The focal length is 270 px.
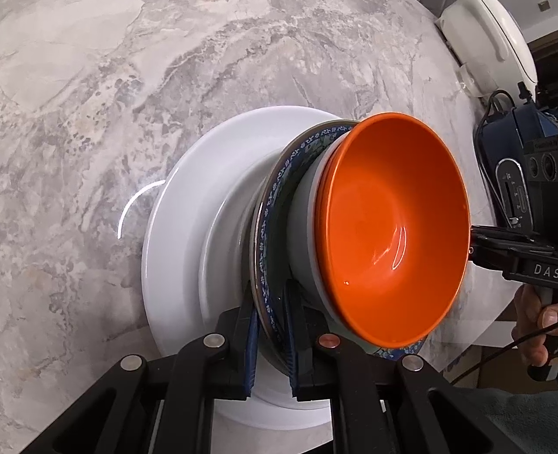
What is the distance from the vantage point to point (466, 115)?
1.340 feet

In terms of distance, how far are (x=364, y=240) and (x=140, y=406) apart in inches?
5.33

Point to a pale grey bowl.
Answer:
[303,237]

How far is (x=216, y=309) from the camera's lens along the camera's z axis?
131 mm

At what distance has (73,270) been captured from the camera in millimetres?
120

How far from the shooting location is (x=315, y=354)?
0.256 feet

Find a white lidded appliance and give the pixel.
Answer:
[486, 36]

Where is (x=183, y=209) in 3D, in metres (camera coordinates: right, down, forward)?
(-0.049, -0.009, 0.131)

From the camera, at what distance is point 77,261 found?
0.122 metres

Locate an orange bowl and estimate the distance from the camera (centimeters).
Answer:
[394,228], 15.7 centimeters

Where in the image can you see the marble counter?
(63,71)

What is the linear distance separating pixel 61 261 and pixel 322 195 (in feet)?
0.477

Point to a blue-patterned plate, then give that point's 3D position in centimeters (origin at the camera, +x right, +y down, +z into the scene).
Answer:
(277,185), at (-0.1, -1.7, 11.1)

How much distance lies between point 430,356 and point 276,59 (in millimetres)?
354

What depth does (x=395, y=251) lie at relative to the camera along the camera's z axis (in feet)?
0.513

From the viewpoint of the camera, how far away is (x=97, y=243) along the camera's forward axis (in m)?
0.129

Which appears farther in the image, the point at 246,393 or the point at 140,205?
the point at 140,205

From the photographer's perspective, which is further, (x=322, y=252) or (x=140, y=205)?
(x=140, y=205)

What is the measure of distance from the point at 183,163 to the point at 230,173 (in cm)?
2.7

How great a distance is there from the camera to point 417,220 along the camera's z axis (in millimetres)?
156

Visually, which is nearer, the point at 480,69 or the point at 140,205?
the point at 140,205

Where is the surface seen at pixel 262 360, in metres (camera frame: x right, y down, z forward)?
(-0.008, 0.072, 0.132)
